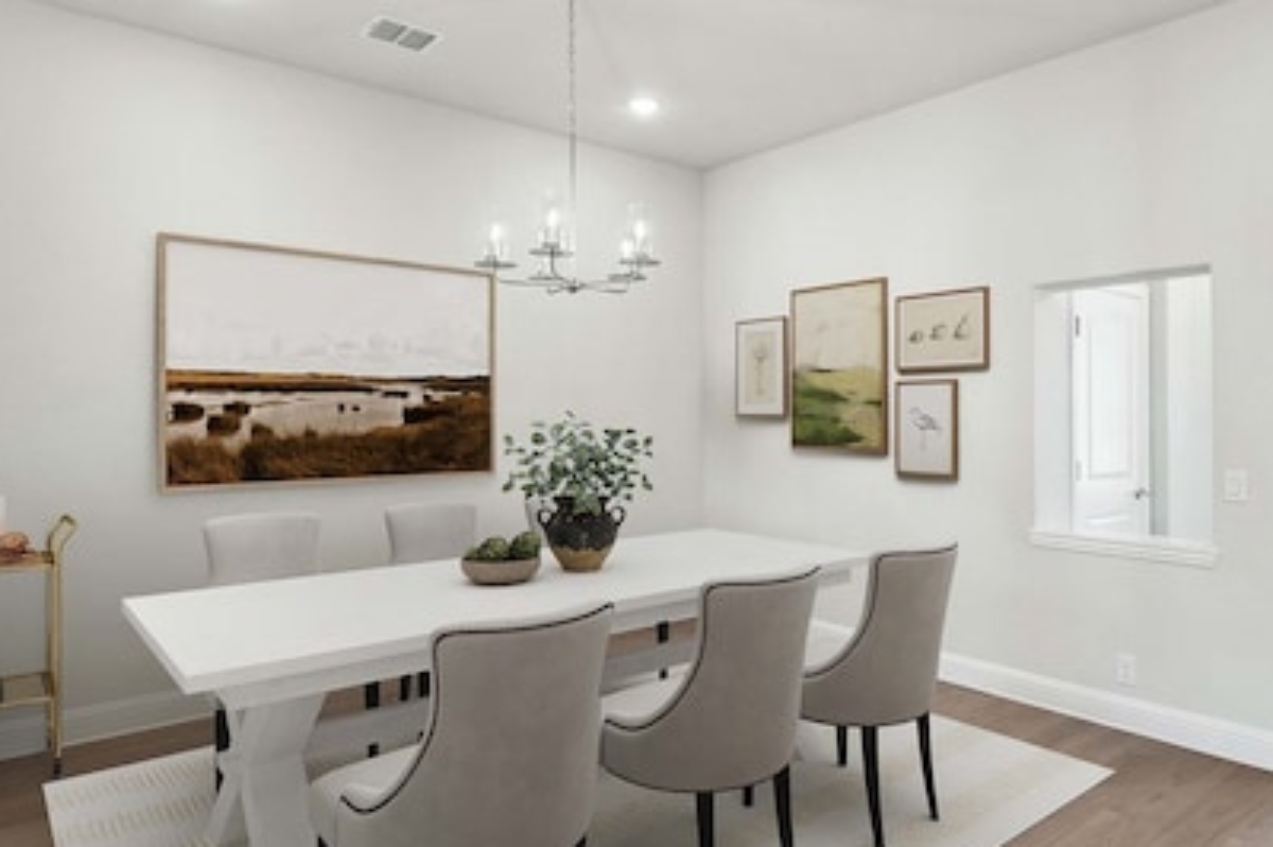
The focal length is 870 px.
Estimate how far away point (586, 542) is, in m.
2.906
